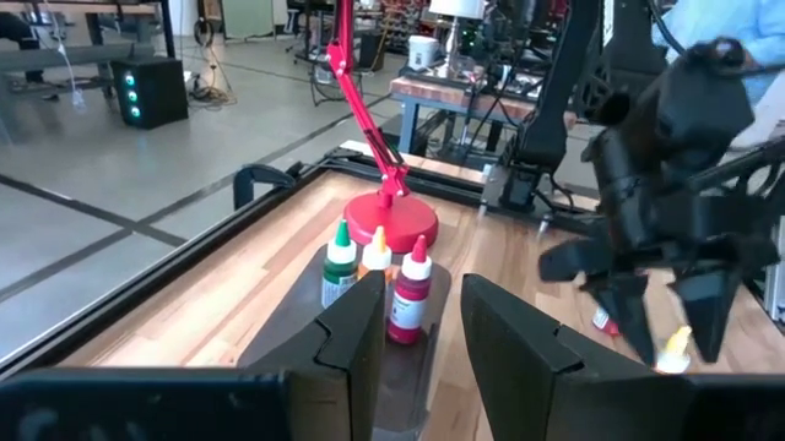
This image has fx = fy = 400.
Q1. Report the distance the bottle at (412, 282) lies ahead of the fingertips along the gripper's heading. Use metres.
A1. 0.242 metres.

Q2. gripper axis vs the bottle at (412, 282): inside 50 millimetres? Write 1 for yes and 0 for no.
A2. 0

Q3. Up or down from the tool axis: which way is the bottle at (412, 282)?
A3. Down.

